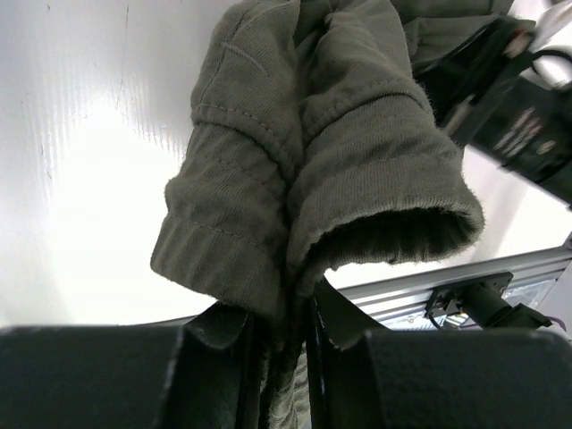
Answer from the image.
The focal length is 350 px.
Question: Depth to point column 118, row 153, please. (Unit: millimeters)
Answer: 282

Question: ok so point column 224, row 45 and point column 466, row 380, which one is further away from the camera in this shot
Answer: point column 224, row 45

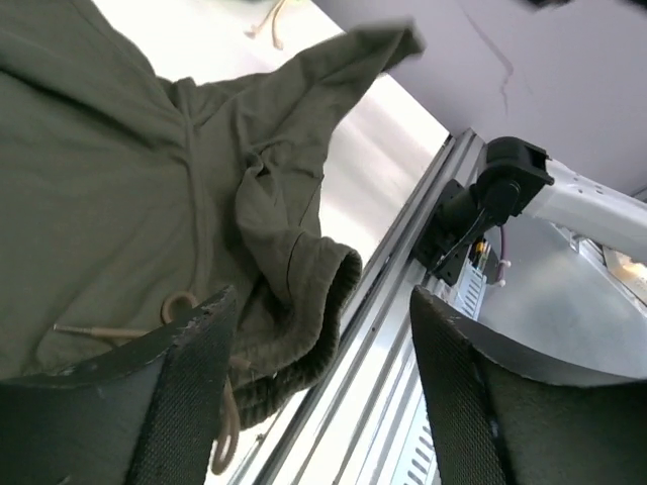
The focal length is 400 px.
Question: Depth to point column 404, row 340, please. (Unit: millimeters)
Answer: 417

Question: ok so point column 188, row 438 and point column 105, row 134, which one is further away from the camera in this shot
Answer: point column 105, row 134

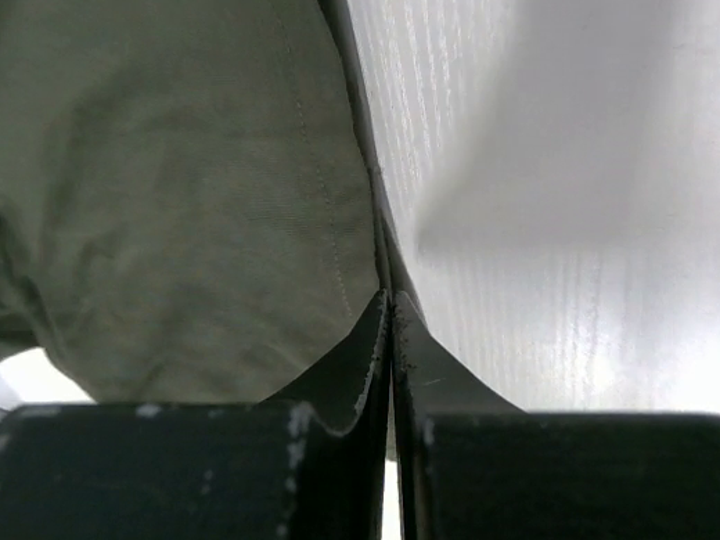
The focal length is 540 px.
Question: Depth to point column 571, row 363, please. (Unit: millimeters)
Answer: 171

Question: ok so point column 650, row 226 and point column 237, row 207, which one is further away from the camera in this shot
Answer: point column 237, row 207

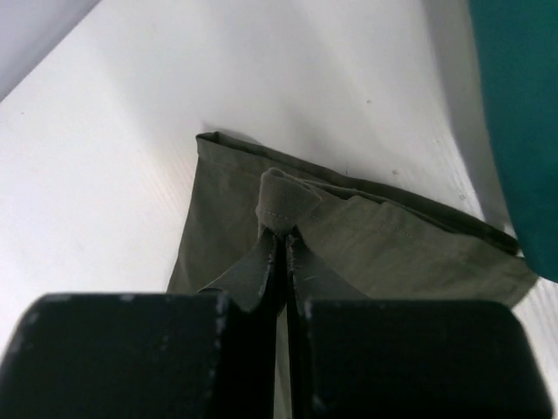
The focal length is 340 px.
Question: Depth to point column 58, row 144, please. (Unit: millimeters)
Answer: 352

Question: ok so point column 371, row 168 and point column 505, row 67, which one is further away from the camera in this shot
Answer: point column 371, row 168

